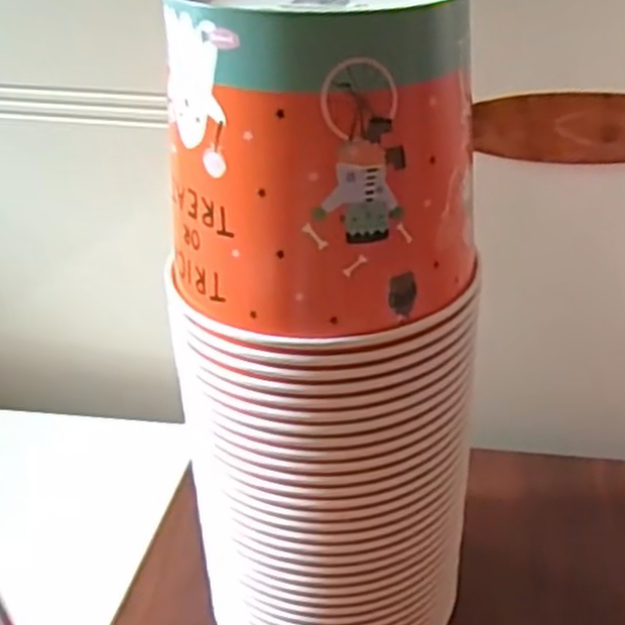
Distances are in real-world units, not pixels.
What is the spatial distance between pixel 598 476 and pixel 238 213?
0.417 meters

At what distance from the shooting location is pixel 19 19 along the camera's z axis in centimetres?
95.0

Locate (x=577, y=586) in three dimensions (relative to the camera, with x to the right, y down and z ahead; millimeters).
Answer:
(180, 186, 527)

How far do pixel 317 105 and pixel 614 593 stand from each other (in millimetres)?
393

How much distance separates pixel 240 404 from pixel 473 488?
0.280 m

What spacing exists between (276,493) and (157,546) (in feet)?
0.654

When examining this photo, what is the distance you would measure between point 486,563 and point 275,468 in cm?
21.7

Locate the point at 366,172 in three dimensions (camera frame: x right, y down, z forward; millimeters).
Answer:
(22, -56, 328)

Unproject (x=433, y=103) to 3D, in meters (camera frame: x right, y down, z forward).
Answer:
(0.050, -0.086, 0.334)

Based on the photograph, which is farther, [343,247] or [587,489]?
[587,489]

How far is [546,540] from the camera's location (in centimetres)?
56.2

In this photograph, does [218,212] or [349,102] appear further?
[218,212]

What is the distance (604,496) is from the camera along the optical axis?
0.601 metres

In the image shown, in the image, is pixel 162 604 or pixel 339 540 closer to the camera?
pixel 339 540

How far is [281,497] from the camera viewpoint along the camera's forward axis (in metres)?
0.417

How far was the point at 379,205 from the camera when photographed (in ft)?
1.102

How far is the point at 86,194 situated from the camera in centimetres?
96.3

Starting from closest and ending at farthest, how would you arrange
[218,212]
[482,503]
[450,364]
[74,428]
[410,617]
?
[218,212] < [450,364] < [410,617] < [482,503] < [74,428]

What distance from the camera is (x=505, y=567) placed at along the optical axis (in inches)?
21.24

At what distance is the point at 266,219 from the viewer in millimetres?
339

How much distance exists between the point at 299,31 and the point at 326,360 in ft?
0.449

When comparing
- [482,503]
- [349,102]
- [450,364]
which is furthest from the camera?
[482,503]

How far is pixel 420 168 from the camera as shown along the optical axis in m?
0.339
